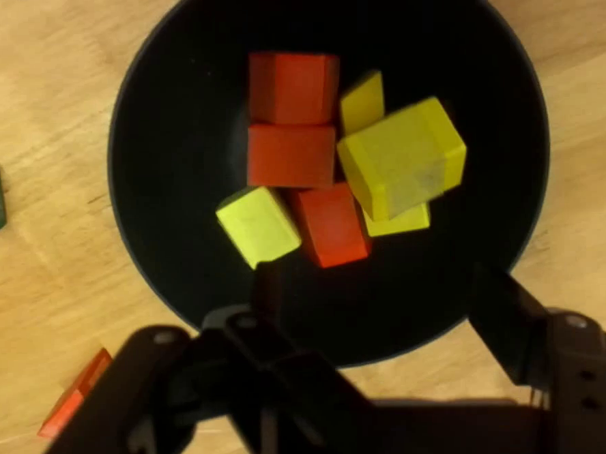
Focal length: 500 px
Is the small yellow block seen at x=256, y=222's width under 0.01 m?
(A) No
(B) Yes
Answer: (A) No
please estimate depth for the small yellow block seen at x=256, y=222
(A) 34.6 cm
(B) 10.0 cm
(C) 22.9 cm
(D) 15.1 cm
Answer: (C) 22.9 cm
